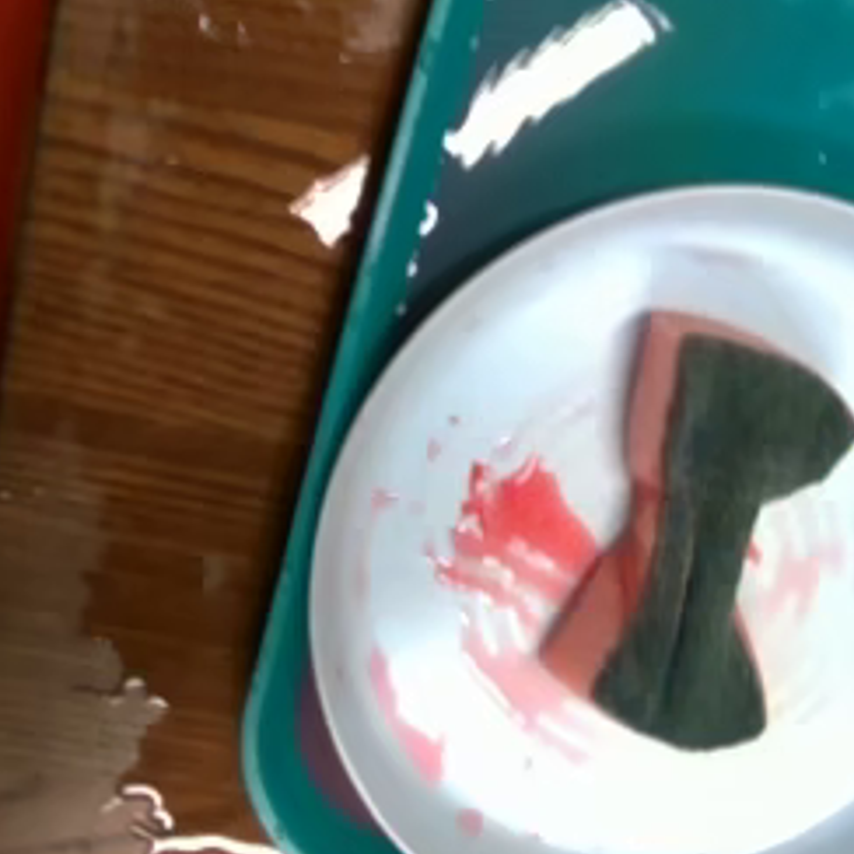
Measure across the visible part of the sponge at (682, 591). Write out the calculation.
Real size ≈ 9.1 cm
Edge pixels: (638, 729), (764, 343)
Size in the image = √((764 − 638)² + (729 − 343)²) = 406 px
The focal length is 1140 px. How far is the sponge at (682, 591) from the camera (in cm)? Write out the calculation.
Depth = focal length × real size ÷ size in the image = 1140 × 9.1 ÷ 406 = 25.6 cm
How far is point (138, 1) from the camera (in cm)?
25.0
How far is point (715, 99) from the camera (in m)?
0.27
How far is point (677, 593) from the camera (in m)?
0.25
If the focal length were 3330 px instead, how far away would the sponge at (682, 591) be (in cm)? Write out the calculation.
Depth = focal length × real size ÷ size in the image = 3330 × 9.1 ÷ 406 = 74.6 cm
